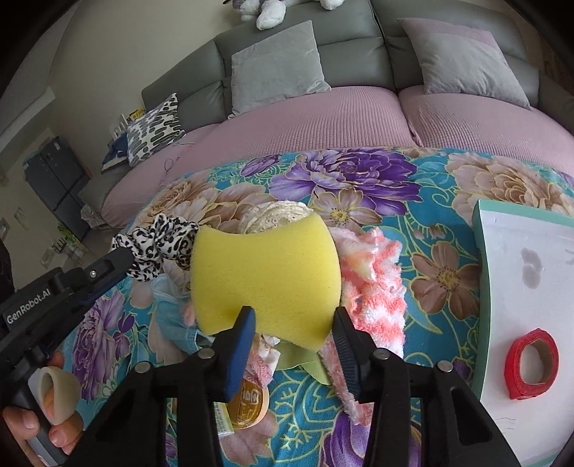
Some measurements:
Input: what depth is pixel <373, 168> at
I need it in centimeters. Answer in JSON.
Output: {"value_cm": 26.5}
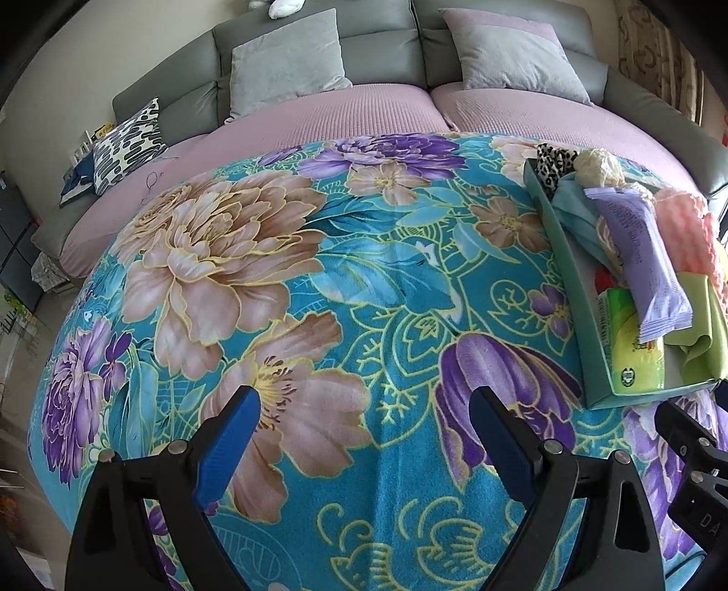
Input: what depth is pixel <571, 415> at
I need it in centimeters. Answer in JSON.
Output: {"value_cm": 11.8}
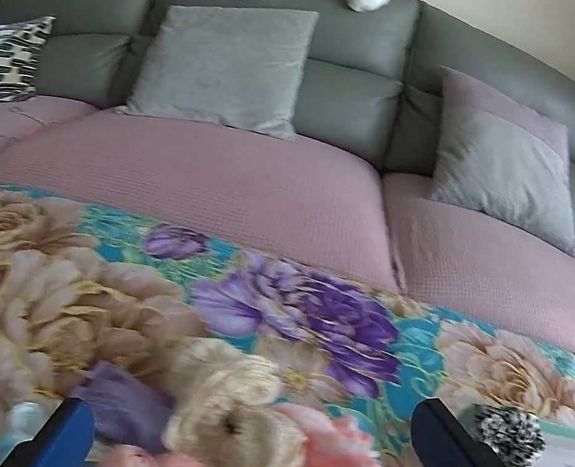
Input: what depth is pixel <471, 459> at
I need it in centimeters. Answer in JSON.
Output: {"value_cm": 7.0}
